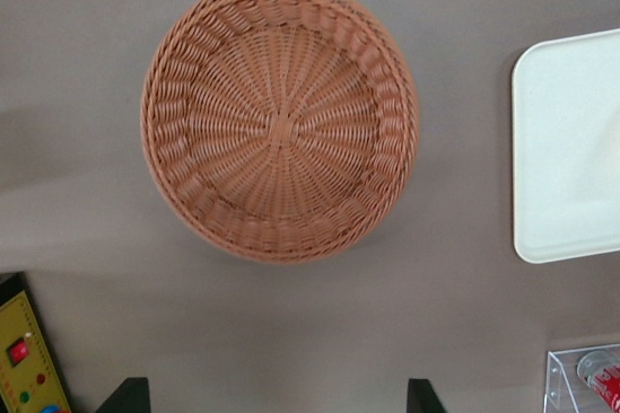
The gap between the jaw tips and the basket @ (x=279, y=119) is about 15.4 inches.
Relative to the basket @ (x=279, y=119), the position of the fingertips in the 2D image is lower.
